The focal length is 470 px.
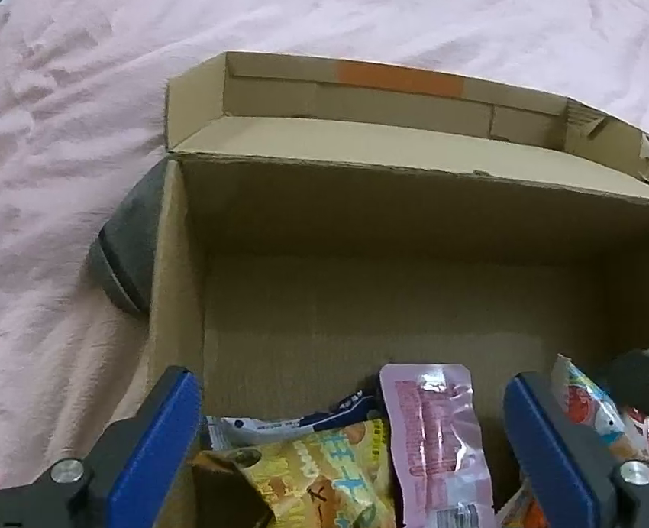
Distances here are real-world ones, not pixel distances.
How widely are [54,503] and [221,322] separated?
186mm

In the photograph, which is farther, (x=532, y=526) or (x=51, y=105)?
(x=51, y=105)

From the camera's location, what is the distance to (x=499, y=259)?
27.6 cm

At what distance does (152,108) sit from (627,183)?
363 millimetres

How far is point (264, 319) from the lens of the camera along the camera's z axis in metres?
0.26

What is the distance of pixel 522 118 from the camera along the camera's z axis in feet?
1.14

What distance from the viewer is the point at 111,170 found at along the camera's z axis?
0.33 meters

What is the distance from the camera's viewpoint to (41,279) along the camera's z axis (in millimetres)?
277

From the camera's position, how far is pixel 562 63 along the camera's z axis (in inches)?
22.26

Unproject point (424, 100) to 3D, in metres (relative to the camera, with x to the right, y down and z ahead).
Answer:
(0.075, -0.124, 0.336)

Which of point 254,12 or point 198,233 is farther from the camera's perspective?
point 254,12

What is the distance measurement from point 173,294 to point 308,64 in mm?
218

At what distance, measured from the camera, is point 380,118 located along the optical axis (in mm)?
337

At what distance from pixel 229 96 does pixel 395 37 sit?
327 millimetres

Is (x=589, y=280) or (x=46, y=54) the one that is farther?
(x=46, y=54)

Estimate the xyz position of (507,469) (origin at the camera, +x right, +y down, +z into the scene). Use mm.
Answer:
(103, 118, 236)

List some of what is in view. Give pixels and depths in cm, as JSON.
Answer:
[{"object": "pink duvet", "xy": [58, 121], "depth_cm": 33.3}, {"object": "cardboard box", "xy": [272, 236], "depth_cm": 23.9}]

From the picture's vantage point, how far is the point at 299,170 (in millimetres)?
177
